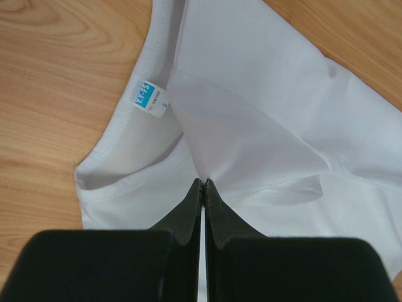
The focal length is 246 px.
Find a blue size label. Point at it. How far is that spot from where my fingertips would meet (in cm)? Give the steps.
Where the fingertips would meet: pixel (203, 186), depth ≈ 14.9 cm
Blue size label: pixel (143, 97), depth ≈ 21.2 cm
Ahead = object depth - fingertip depth = 21.2 - 14.9 = 6.3 cm
Right of the fingertips ≈ -5.2 cm
Down from the fingertips ≈ -6.8 cm
Straight-line distance = √(ahead² + right² + down²) = √(6.3² + (-5.2)² + (-6.8)²) = 10.6 cm
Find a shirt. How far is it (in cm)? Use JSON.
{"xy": [264, 113], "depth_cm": 24.8}
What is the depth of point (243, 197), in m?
0.253
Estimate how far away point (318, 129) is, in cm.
27.4
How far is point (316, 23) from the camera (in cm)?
23.0
